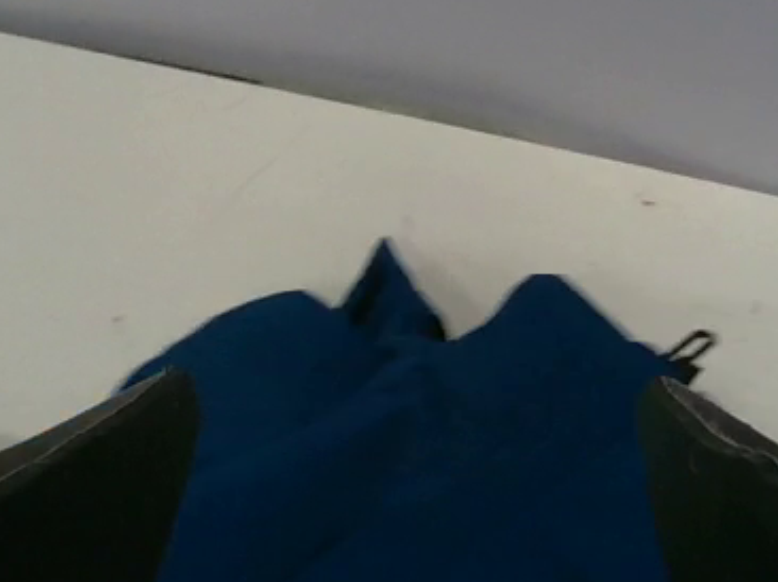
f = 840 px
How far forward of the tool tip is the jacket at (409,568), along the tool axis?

Approximately 49mm.

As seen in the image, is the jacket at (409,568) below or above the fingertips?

Below.

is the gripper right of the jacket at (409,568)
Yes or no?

Yes.

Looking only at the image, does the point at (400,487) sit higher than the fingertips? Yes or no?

No.

